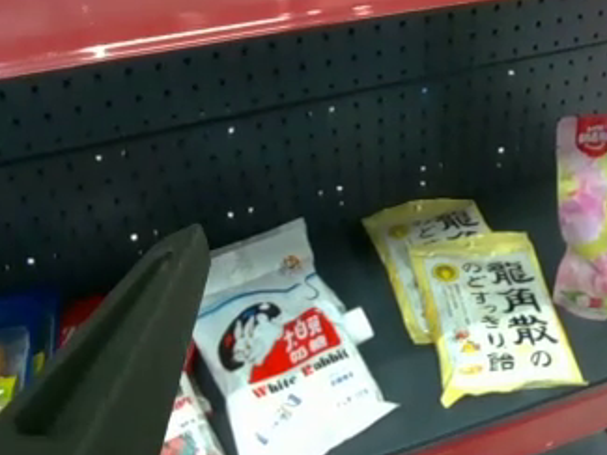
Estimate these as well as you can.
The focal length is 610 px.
the white bag at column 281, row 370–the point at column 122, row 88 distance: 11.0in
sensor-to-white bag at column 281, row 370 distance: 20.8in
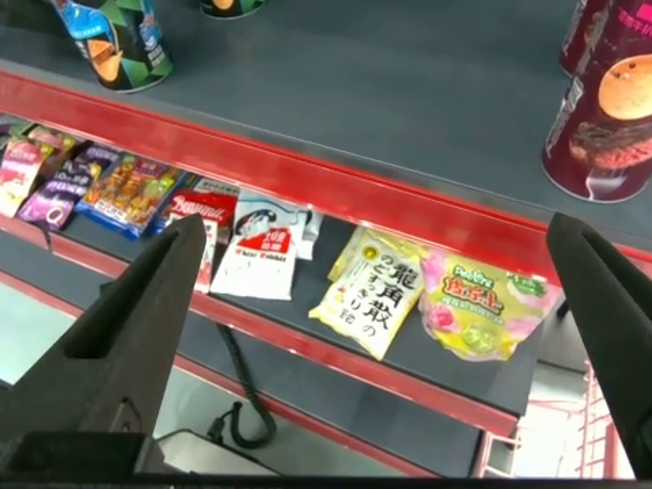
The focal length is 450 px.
the flat sweet packets at column 381, row 294–the point at column 122, row 237 distance: 18.9in
sensor-to-point at column 26, row 227 distance: 34.1in
